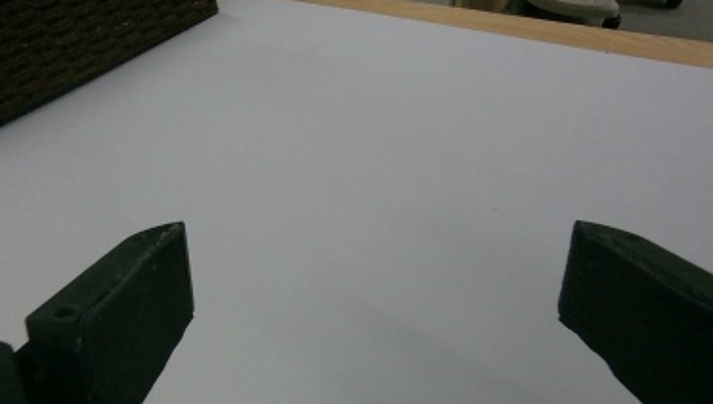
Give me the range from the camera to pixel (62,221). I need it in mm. approximately 271 millimetres
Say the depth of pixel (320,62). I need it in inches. approximately 15.7 inches
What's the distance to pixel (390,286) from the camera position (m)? approximately 0.217 metres
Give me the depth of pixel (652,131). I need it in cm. approximately 28.9 centimetres
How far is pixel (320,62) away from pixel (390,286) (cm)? approximately 25.9 centimetres
